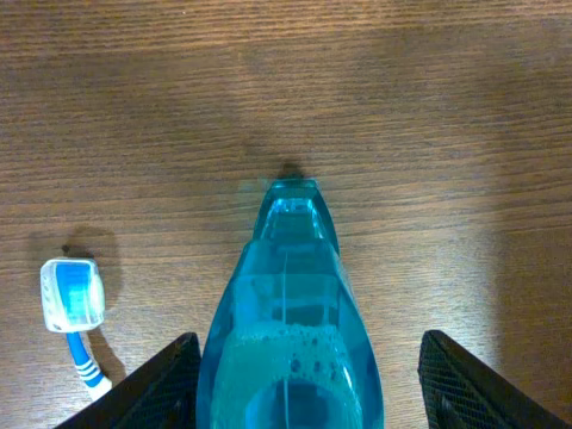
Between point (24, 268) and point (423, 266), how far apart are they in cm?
21.1

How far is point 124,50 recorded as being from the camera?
18.7cm

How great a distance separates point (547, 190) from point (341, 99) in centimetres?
11.8

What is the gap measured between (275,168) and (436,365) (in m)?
0.132

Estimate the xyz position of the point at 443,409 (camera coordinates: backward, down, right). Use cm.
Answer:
(-7.8, 4.1, 3.3)

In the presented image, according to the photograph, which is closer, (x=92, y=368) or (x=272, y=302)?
(x=272, y=302)

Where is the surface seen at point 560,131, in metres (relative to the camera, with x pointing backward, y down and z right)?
(-0.184, -0.042, 0.138)

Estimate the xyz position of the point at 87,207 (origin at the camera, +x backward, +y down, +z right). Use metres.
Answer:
(-0.204, -0.003, -0.100)

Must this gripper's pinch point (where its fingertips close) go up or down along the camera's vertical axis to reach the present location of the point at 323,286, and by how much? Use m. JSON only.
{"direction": "up", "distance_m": 0.019}

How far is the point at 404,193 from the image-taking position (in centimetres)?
19.4

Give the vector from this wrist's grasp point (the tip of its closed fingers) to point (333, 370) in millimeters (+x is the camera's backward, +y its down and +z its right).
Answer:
(26, -6, 2)

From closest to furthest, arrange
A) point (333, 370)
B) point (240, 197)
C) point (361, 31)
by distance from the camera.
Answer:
1. point (333, 370)
2. point (361, 31)
3. point (240, 197)

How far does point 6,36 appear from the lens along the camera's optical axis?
0.188 meters

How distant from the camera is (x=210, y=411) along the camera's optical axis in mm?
72

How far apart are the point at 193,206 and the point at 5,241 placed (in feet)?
0.326

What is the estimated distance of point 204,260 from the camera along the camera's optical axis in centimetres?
20.8

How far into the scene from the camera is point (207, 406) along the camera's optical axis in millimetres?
73

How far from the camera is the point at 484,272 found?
8.01 inches

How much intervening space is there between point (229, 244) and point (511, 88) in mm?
162

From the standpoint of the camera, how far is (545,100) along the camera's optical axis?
18.1 cm

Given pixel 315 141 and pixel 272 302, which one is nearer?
pixel 272 302

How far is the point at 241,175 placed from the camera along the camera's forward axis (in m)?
0.197

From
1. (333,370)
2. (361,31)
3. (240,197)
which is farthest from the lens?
(240,197)

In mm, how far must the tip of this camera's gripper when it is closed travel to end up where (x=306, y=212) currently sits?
63

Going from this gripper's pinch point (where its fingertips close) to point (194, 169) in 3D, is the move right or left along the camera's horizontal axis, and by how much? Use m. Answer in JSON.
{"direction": "left", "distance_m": 0.052}

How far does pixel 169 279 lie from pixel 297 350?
0.155m

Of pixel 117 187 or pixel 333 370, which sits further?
pixel 117 187
